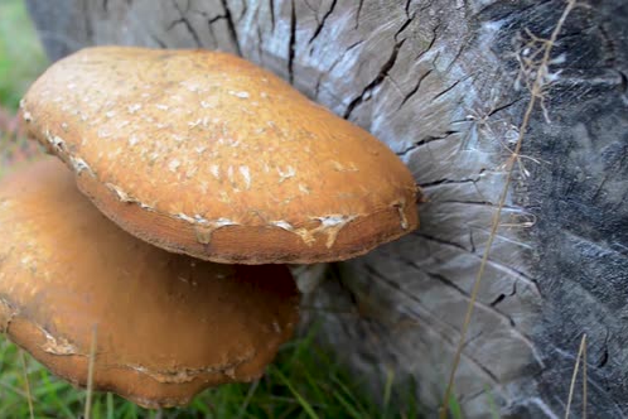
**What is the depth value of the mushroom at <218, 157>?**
Roughly 10.7 in from the viewpoint.

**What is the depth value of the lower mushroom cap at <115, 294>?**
Roughly 11.8 in from the viewpoint.

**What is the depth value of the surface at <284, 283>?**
Roughly 13.0 in from the viewpoint.

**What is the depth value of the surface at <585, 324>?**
Roughly 11.3 in from the viewpoint.

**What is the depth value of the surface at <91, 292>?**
Roughly 11.8 in from the viewpoint.

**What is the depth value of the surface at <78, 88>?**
Roughly 11.7 in from the viewpoint.

